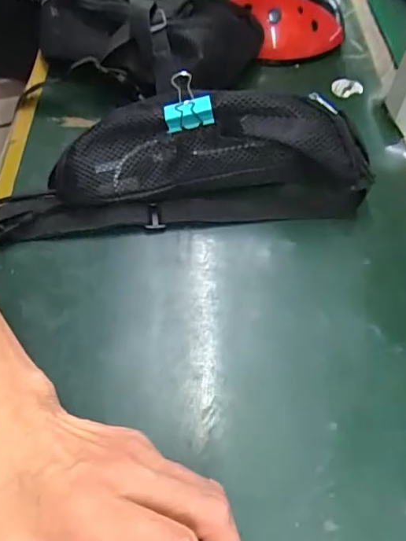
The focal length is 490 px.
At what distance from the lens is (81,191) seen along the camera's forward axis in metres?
0.437

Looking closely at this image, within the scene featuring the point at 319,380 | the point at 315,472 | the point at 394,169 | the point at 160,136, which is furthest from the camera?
the point at 394,169

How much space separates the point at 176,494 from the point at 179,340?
15.9 centimetres

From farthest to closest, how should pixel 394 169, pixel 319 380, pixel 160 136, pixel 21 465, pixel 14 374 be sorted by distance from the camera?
pixel 394 169, pixel 160 136, pixel 319 380, pixel 14 374, pixel 21 465

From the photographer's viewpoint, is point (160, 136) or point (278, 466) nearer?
point (278, 466)

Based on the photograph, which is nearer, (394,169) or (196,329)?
(196,329)

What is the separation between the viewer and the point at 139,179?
0.436 m

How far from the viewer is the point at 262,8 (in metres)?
0.586

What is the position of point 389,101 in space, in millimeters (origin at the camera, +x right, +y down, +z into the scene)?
(190, -173, 504)

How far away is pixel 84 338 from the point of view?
0.381m

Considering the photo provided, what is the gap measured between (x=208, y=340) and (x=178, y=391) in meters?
0.047

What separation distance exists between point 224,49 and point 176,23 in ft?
0.204

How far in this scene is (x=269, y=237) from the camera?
44.3 centimetres

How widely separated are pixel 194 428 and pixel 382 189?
0.282 meters

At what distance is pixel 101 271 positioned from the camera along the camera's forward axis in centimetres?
42.1

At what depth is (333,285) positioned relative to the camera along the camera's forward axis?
1.365 ft

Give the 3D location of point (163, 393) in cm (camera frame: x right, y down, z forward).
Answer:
(-2.9, 9.0, 36.1)

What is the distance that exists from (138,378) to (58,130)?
0.310 metres

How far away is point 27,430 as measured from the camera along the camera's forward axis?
0.249m

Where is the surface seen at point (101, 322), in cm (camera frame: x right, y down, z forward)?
(-8.1, 4.2, 38.9)

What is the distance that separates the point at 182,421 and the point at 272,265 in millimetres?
155

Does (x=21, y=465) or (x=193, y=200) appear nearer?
(x=21, y=465)

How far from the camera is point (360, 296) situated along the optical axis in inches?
16.09
